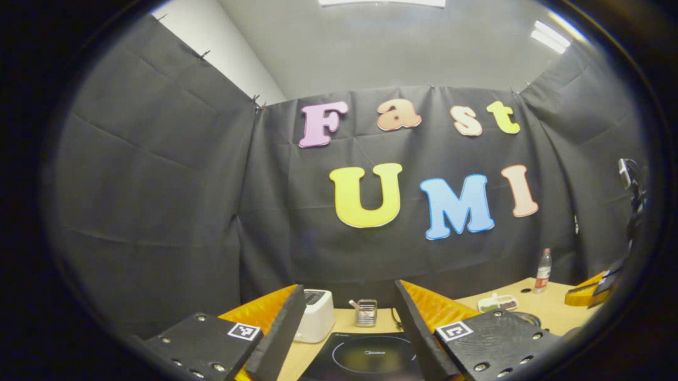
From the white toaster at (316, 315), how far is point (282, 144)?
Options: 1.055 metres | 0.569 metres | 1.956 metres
1.055 metres

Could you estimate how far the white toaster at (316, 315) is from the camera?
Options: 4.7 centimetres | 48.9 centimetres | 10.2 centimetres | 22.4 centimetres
48.9 centimetres

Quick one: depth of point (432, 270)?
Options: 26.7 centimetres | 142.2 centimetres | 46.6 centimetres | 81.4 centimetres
81.4 centimetres

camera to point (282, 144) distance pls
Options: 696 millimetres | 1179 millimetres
1179 millimetres

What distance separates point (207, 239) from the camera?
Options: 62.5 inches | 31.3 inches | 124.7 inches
31.3 inches

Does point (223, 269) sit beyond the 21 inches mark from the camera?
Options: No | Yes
Yes

